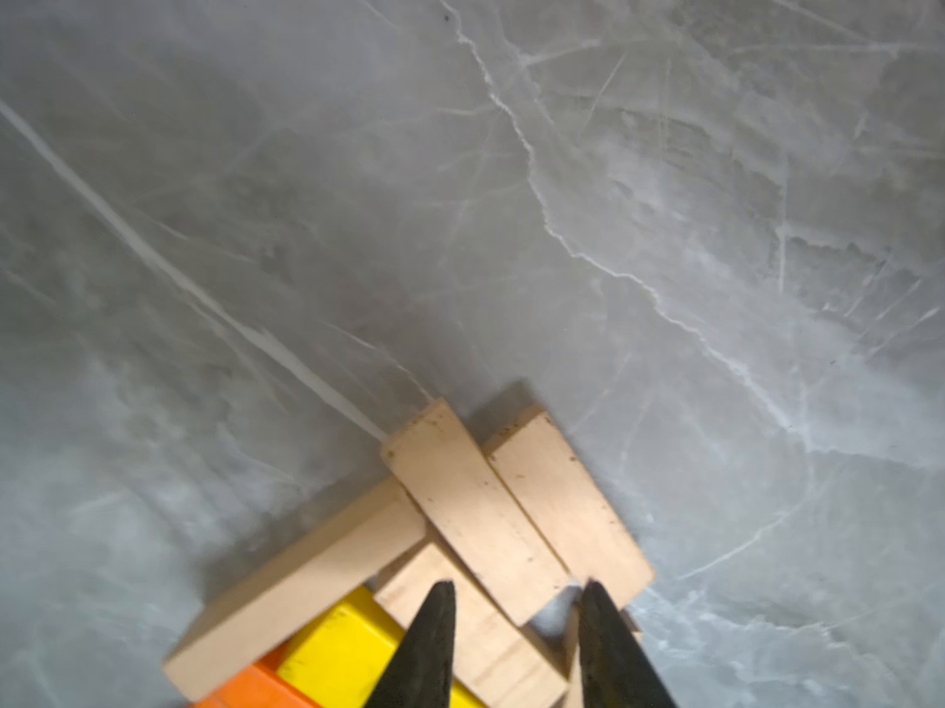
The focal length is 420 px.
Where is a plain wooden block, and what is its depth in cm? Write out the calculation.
Position in the image: (432, 455)
Edge pixels: (408, 423), (547, 603)
Span in the image = √((547 - 408)² + (603 - 423)²) = 227 px
Physical span ≈ 7.9 cm
Depth = focal length × physical span / span in the image = 420 × 7.9 / 227 = 14.6 cm
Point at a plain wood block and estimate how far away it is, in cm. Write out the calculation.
Position in the image: (532, 457)
Edge pixels: (541, 532), (599, 491)
Span in the image = √((599 - 541)² + (532 - 491)²) = 71 px
Physical span ≈ 2.4 cm
Depth = focal length × physical span / span in the image = 420 × 2.4 / 71 = 14.2 cm
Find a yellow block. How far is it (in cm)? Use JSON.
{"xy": [339, 653], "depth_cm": 13.4}
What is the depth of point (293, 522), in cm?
14.0
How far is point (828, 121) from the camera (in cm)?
16.7
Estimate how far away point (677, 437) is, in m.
0.168
